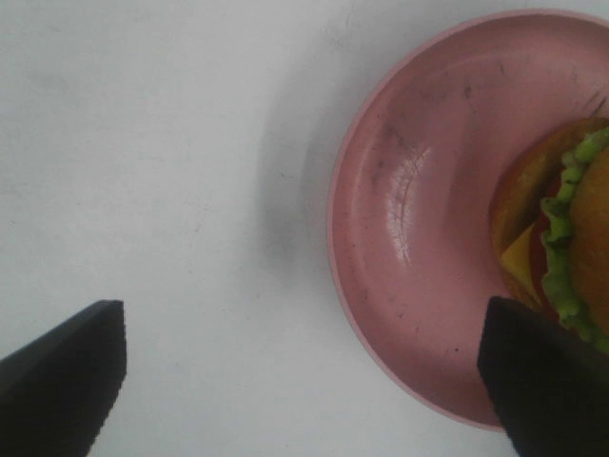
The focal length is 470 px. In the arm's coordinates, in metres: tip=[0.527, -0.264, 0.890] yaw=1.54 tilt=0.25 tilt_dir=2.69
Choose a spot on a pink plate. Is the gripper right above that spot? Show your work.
Pink plate: pixel (409, 190)
Spot straight below the gripper: (272, 234)
Error right in the picture: about 0.074 m
Error up in the picture: about 0.024 m
Picture right, in the arm's axes = (cos(yaw), sin(yaw)) = (cos(1.54), sin(1.54)) = (0.031, 1.000)
Picture up, in the arm's axes = (-sin(yaw), cos(yaw)) = (-1.000, 0.031)
Move = error right * picture right + error up * picture up = 0.074 * (0.031, 1.000) + 0.024 * (-1.000, 0.031) = (-0.022, 0.075) m
New position = tip + move = (0.527, -0.264) + (-0.022, 0.075) = (0.505, -0.189) m
Distance to move = sqrt((-0.022)^2 + 0.075^2) = 0.078 m
Lined up (within 0.02 m)? 0.078 >= 0.02, so no
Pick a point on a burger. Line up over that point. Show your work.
Burger: pixel (563, 239)
Spot straight below the gripper: (272, 234)
Error right in the picture: about 0.119 m
Error up in the picture: about 0.009 m
Picture right, in the arm's axes = (cos(yaw), sin(yaw)) = (cos(1.54), sin(1.54)) = (0.031, 1.000)
Picture up, in the arm's axes = (-sin(yaw), cos(yaw)) = (-1.000, 0.031)
Move = error right * picture right + error up * picture up = 0.119 * (0.031, 1.000) + 0.009 * (-1.000, 0.031) = (-0.005, 0.119) m
New position = tip + move = (0.527, -0.264) + (-0.005, 0.119) = (0.522, -0.145) m
Distance to move = sqrt((-0.005)^2 + 0.119^2) = 0.119 m
Lined up before moving (within 0.02 m)? 0.119 >= 0.02, so no
